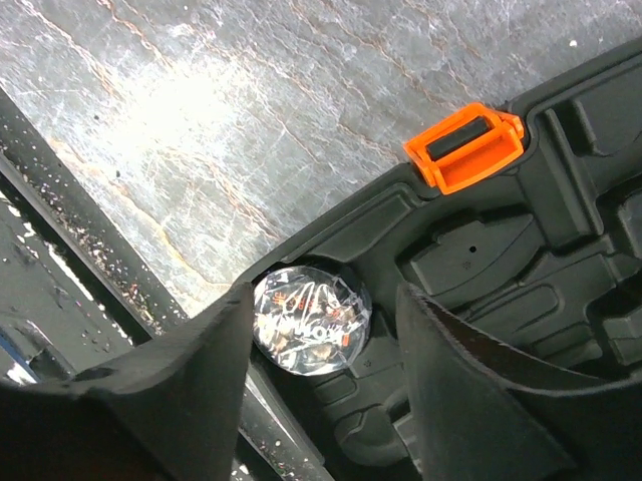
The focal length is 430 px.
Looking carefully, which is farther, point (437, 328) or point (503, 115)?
point (503, 115)

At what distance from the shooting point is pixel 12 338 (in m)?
0.236

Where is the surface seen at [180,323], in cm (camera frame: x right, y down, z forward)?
(-7.9, 4.7, 24.6)

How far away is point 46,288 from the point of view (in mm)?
227

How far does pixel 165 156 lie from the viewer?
0.667 feet

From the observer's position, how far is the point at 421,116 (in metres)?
0.189

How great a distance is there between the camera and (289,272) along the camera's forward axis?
17.7cm

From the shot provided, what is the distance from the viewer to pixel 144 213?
0.696 feet

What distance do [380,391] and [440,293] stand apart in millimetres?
60

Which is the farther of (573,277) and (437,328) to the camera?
(573,277)

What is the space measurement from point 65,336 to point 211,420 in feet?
0.604

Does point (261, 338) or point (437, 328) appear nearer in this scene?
point (437, 328)

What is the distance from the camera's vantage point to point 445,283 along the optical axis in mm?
186

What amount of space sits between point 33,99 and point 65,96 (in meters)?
0.016

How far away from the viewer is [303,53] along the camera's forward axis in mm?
186

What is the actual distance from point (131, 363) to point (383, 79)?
0.503 feet

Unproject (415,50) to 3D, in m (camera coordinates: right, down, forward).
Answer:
(0.040, -0.080, 0.182)

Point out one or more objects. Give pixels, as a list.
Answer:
- round film-wrapped disc [311,318]
